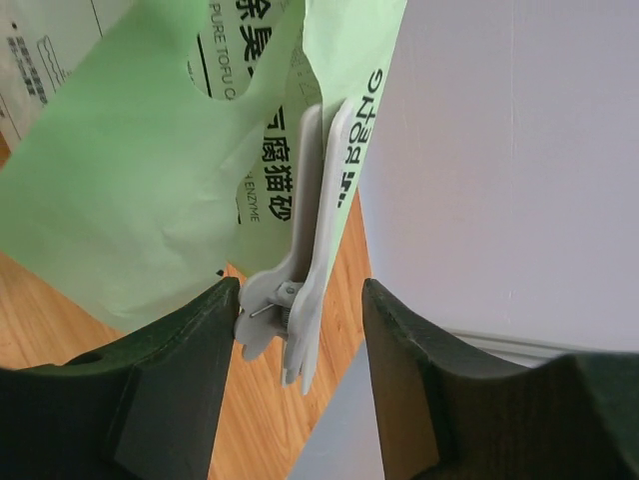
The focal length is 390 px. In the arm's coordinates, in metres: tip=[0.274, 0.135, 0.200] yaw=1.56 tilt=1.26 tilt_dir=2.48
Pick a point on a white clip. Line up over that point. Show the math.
White clip: at (283, 297)
Going straight down, the gripper lands at: (38, 268)
Offset right in the image: about -0.014 m (measured in the arm's xy plane; from this camera angle, the point appears right of the landing spot)
Offset up in the image: about -0.001 m
Image right, in the arm's axes = (cos(yaw), sin(yaw)) = (cos(1.56), sin(1.56)) = (0.011, 1.000)
Image up, in the arm's axes = (-sin(yaw), cos(yaw)) = (-1.000, 0.011)
Move = offset right * image right + offset up * image up = -0.014 * (0.011, 1.000) + (-0.001) * (-1.000, 0.011) = (0.001, -0.014) m
Target = tip + move = (0.274, 0.135) + (0.001, -0.014) = (0.275, 0.121) m
Distance to move = sqrt(0.001^2 + (-0.014)^2) = 0.014 m
Already lined up (within 0.02 m)? 0.014 < 0.02, so yes
